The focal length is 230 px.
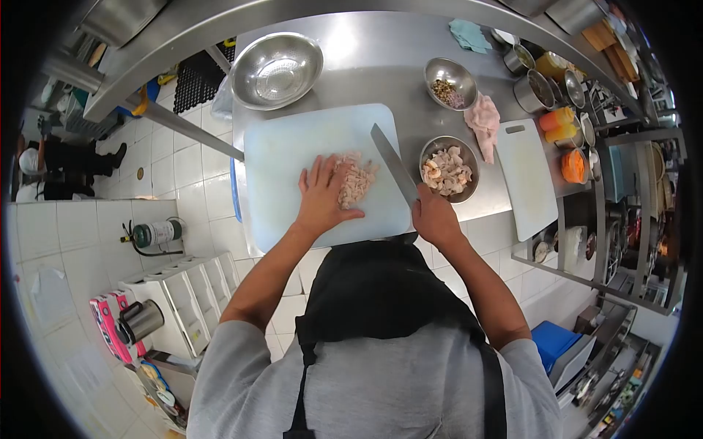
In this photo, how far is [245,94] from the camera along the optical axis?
0.48 m

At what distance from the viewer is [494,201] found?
1.905 ft

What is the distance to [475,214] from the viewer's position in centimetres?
58.1

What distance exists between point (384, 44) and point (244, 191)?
1.64 meters

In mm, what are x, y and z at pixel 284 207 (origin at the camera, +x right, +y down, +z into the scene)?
(-156, -16, 519)

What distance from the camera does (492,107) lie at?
54.1 centimetres

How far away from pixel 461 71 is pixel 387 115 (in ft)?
0.91

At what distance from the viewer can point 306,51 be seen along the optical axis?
1.517 feet

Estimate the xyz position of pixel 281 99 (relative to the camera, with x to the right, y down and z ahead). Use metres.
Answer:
(-0.177, -0.297, 0.508)

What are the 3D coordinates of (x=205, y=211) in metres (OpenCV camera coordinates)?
(-0.999, -0.024, 1.320)

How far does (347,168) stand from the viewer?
0.51m

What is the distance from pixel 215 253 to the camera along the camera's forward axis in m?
1.33

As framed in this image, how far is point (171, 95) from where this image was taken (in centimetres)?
123.1

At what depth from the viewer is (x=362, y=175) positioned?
525 mm

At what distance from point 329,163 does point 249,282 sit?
0.31 metres
